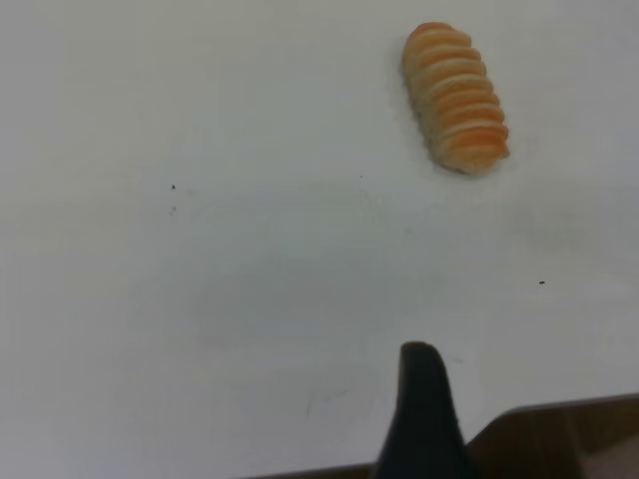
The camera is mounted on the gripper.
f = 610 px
Q1. Between the spot at (504,58) and the spot at (511,340), which is nearer the lens? Use a full sentence.
A1. The nearer to the camera, of the spot at (511,340) and the spot at (504,58), is the spot at (511,340).

Q2. What depth does the camera see the spot at (61,209) at? [cm] Use a full sentence.
A2. The camera is separated from the spot at (61,209) by 48.3 cm.

Q3. Is the camera closer to the spot at (363,22) than to the spot at (116,424)?
A3. Nope

